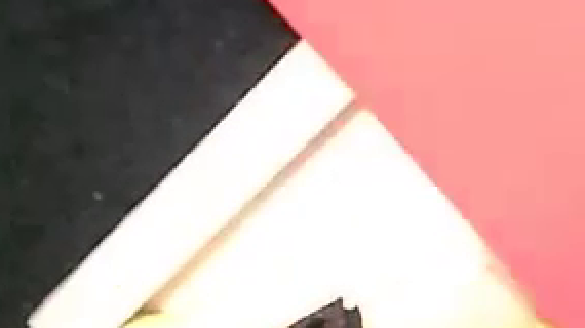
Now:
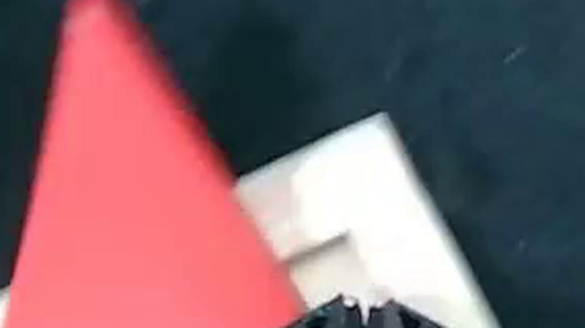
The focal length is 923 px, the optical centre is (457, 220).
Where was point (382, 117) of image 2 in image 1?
out of view
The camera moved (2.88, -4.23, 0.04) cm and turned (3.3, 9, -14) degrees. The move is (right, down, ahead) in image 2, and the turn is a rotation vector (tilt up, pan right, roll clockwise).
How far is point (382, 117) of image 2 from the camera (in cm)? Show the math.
Match in image 1: out of view, so can't triangulate
Depth ≈ 12.0 cm
